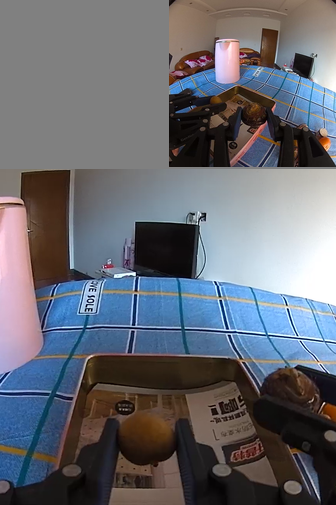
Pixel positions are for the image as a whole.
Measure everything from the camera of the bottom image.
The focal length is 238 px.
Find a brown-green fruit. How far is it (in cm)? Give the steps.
Position in the image: (147, 439)
Endpoints: (118, 434), (175, 437)
Size in pixels = sqrt((175 - 118)**2 + (437 - 434)**2) = 57 px
Real size ~ 2.6 cm
Distance from the camera = focal length * real size / size in pixels = 238 * 2.6 / 57 = 10.9 cm
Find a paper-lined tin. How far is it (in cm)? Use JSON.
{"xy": [165, 369], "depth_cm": 23.4}
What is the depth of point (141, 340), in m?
0.343
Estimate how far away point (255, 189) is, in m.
1.072
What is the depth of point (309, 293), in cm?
107.5
